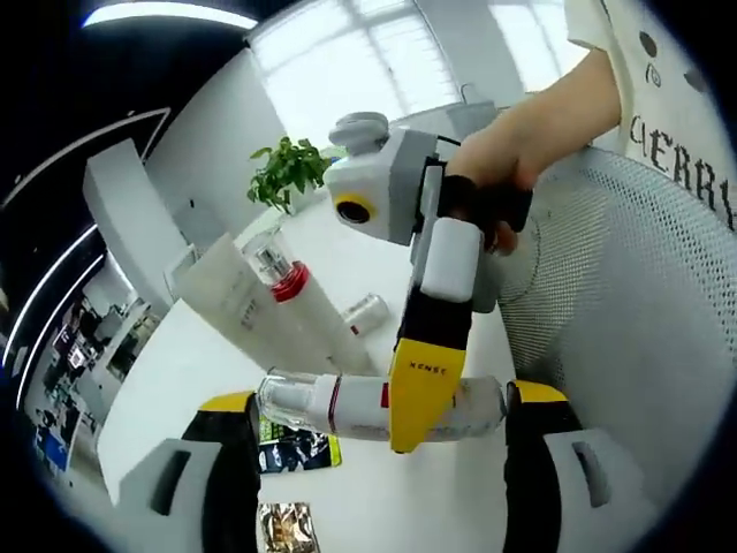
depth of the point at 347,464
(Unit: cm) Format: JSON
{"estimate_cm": 16.2}

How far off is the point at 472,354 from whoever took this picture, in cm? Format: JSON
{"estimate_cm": 20.7}

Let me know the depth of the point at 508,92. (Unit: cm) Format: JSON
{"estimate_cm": 160.8}

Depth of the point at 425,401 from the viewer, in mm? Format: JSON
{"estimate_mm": 74}

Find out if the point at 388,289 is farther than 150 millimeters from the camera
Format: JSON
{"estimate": true}

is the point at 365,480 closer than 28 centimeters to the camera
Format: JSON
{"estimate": true}

